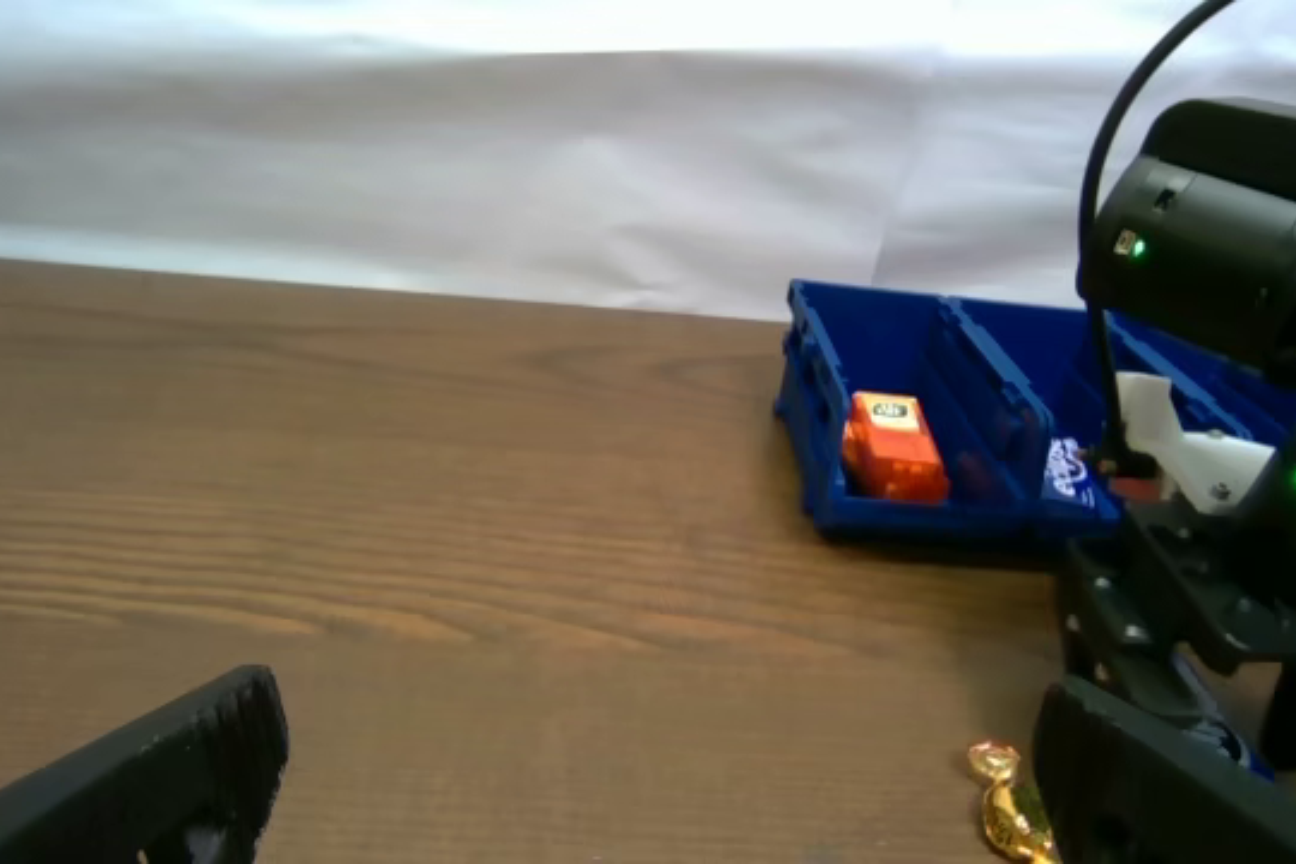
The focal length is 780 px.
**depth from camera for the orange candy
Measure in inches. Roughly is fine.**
15 in

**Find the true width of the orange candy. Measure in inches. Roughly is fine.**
2 in

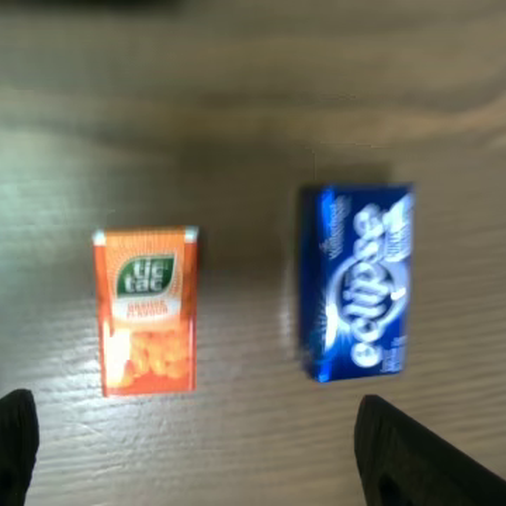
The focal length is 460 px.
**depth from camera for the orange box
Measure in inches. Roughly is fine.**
7 in

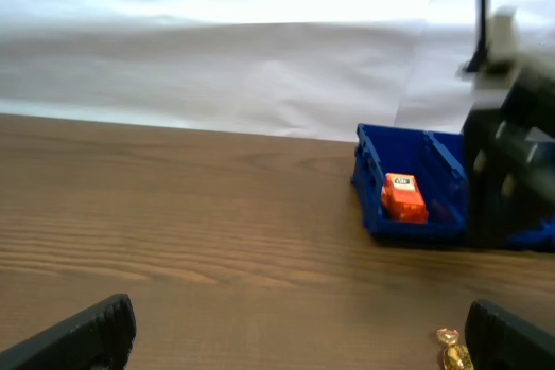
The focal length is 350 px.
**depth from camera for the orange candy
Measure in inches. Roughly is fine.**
15 in

